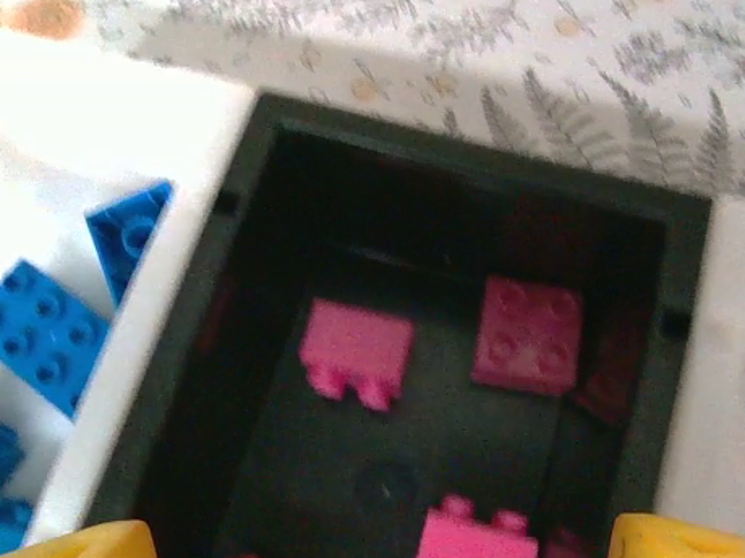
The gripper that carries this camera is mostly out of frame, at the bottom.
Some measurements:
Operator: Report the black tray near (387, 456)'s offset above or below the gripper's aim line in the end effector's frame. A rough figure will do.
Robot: You'd move 6 cm down.
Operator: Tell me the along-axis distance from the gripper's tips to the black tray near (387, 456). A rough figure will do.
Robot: 10 cm more.
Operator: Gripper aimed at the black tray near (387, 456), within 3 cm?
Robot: no
